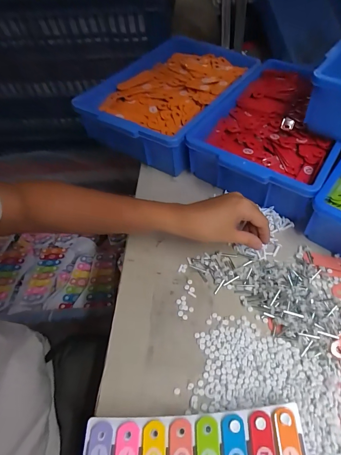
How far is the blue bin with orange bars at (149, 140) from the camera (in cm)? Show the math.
Edge pixels: (193, 40), (119, 151)
Real span ≈ 29.4 cm
Span in the image = √((193 − 119)² + (151 − 40)²) = 133 px
Focal length ≈ 280 px
Depth = focal length × real span / span in the image = 280 × 29.4 / 133 = 61.9 cm
